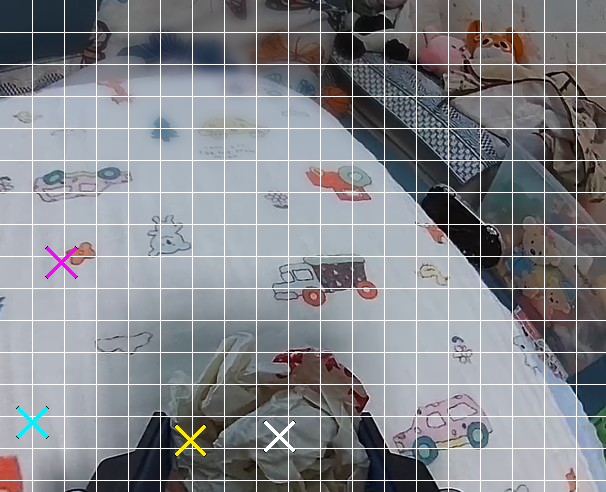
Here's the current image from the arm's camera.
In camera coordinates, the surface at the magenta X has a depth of six inches.
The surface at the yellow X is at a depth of four inches.
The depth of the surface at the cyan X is four inches.
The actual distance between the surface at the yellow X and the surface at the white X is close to one inch.
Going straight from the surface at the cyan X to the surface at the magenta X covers three inches.
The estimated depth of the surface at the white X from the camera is four inches.
